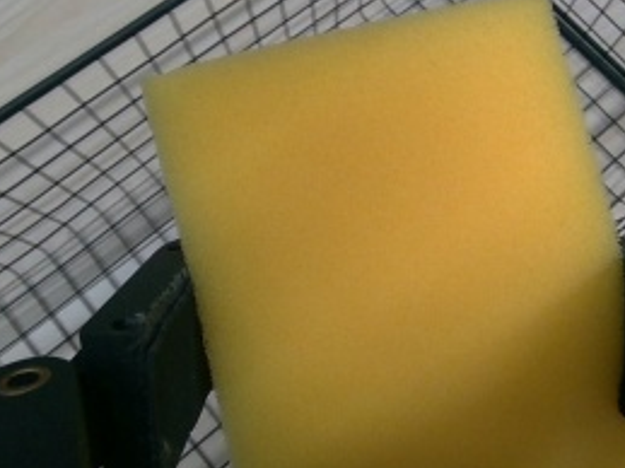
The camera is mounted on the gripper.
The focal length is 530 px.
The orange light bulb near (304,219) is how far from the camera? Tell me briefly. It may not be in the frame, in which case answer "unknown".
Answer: unknown
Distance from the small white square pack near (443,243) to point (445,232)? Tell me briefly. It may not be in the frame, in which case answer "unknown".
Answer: unknown
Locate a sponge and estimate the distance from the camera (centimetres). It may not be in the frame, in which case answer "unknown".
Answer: (389,256), 7.7 centimeters
